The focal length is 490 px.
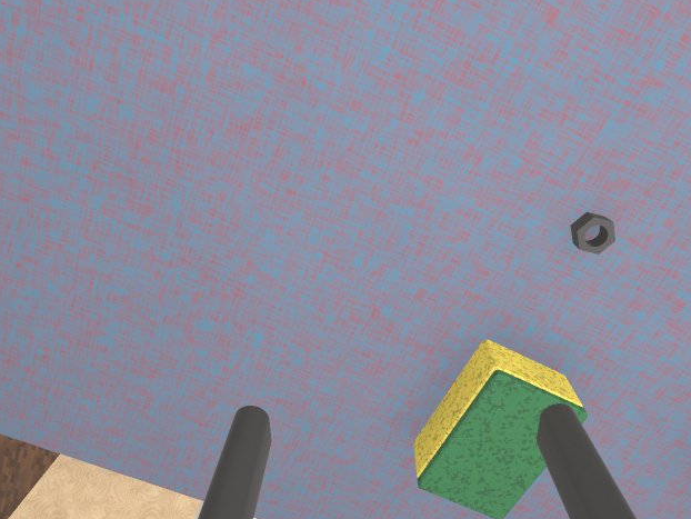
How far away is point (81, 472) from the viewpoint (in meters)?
0.72

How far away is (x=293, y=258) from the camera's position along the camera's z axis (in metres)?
0.29

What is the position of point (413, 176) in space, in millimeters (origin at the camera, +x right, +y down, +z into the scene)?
(37, -45, 266)

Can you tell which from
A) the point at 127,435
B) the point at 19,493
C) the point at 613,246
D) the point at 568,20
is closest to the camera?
the point at 568,20

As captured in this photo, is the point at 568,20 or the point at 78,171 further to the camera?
the point at 78,171

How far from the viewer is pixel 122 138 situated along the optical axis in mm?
268

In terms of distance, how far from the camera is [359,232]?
0.28 m

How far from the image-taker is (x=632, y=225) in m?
0.27

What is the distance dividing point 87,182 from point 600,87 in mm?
278

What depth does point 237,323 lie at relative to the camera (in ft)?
1.01

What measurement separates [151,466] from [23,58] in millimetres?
268

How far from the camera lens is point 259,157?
268 mm

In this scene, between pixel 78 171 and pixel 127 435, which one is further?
pixel 127 435

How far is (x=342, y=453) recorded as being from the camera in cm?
34.1

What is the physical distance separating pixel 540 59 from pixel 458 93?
43 mm

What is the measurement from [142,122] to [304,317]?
0.463ft

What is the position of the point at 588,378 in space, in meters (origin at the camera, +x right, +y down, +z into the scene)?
(0.153, 0.075, 0.308)
